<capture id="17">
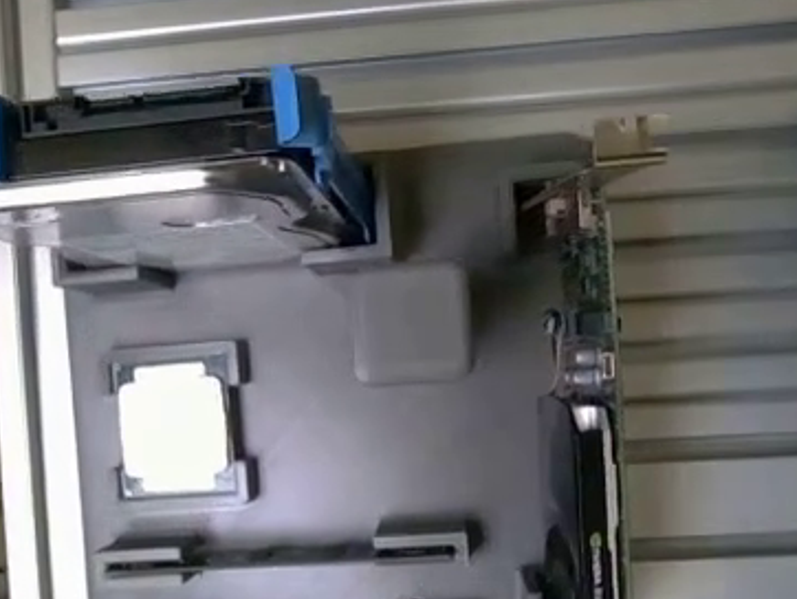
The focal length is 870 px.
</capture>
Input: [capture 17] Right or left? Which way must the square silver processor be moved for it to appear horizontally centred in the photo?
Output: right
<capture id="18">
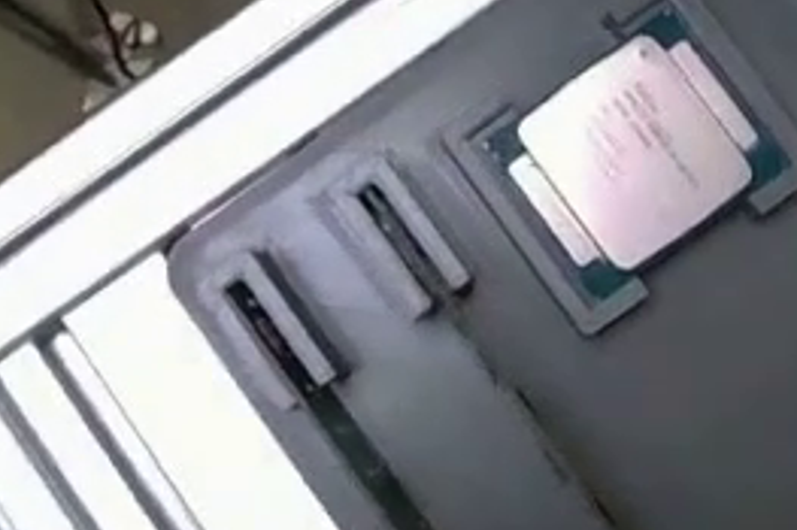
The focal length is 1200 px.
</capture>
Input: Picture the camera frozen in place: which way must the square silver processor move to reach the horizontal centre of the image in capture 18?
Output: left
